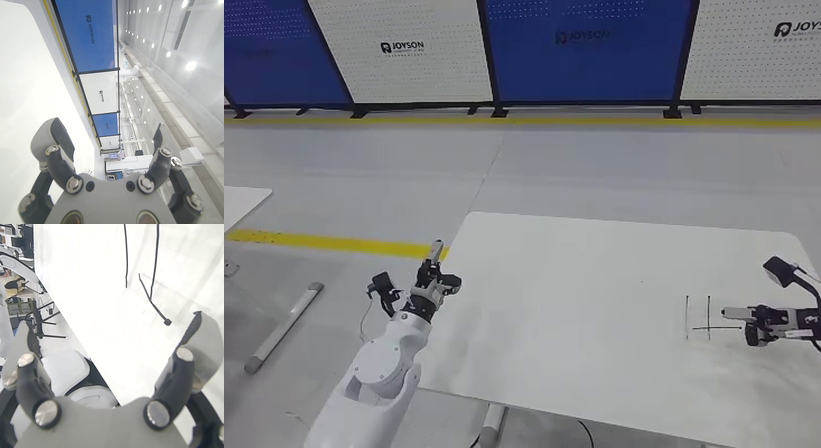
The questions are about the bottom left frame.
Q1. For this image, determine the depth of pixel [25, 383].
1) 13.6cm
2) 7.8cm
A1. 2

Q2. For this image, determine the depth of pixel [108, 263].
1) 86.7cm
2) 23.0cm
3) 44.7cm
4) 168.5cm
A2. 2

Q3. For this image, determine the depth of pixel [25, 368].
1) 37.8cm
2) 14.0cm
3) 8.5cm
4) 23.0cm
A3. 3

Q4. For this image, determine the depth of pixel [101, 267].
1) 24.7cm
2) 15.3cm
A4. 1

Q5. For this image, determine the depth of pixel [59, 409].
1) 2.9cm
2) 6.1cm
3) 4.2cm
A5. 2

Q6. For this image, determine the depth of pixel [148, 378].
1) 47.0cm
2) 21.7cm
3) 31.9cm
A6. 2

